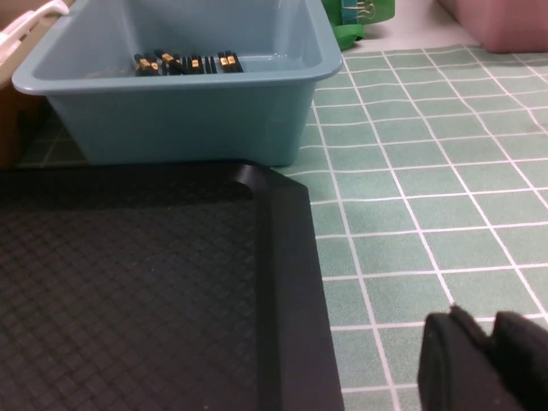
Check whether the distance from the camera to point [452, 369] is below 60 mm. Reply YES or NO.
NO

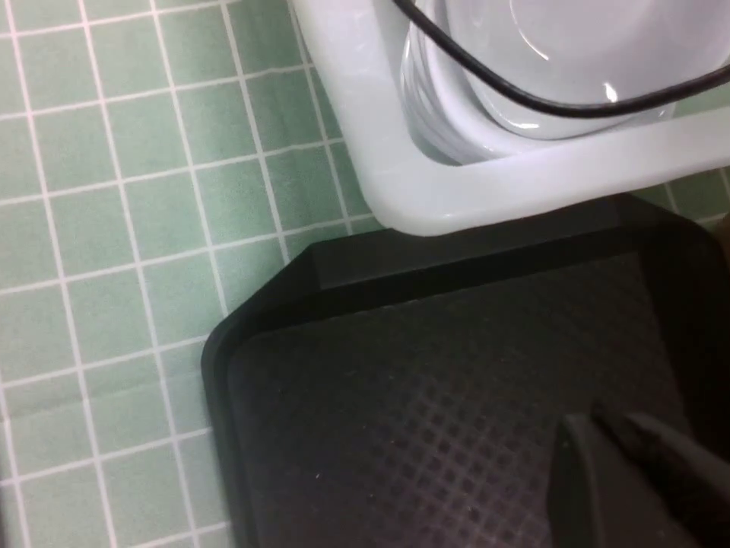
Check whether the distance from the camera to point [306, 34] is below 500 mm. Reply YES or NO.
YES

